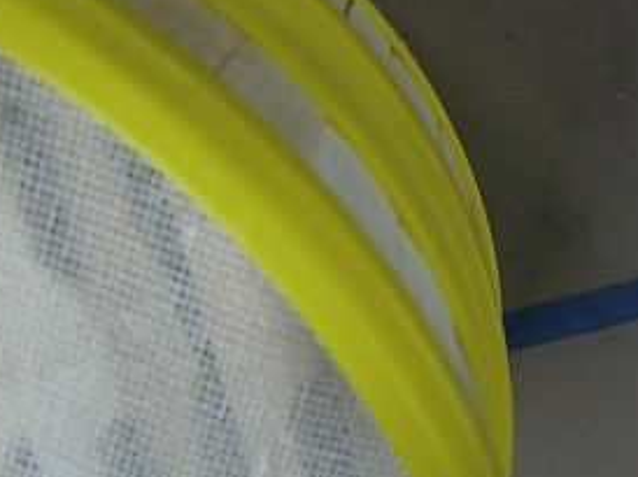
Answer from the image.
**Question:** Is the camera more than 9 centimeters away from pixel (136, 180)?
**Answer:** yes

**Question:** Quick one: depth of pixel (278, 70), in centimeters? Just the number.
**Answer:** 12

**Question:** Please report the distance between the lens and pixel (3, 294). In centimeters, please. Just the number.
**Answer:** 16

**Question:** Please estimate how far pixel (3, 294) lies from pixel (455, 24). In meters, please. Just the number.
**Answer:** 0.11

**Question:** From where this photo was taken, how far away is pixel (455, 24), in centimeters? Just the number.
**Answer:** 22

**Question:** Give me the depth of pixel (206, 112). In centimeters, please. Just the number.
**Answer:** 10

